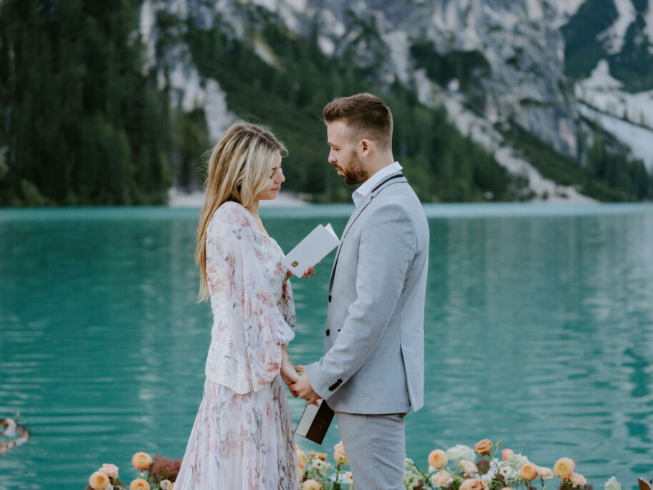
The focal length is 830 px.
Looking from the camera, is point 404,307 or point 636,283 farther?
point 636,283

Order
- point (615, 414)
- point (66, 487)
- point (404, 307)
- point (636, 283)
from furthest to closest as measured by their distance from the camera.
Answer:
point (636, 283) > point (615, 414) > point (66, 487) > point (404, 307)

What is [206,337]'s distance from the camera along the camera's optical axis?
15.2 meters

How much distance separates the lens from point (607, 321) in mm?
17633

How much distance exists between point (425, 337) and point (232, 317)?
38.8 ft

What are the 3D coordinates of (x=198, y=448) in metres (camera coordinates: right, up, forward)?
(-0.59, -0.93, 3.82)

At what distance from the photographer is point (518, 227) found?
62.6m

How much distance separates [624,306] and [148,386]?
12.9 meters

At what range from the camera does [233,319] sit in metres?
3.76

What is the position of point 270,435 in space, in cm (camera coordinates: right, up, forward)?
(-26, -87, 384)

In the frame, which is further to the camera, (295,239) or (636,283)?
(295,239)

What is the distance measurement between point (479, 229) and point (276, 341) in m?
54.4

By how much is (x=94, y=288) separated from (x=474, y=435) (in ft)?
52.0

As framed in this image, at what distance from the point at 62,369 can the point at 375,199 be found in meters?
10.2

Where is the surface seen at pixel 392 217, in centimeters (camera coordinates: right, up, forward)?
(28, 12, 356)

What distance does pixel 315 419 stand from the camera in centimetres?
391

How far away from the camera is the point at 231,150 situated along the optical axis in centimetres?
382

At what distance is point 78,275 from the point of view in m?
26.4

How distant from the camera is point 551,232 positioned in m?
53.0

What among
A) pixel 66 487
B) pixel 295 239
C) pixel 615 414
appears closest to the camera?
pixel 66 487

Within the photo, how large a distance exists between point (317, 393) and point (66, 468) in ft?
16.6

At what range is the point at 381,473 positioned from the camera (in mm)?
3574

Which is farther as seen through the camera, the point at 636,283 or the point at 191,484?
the point at 636,283
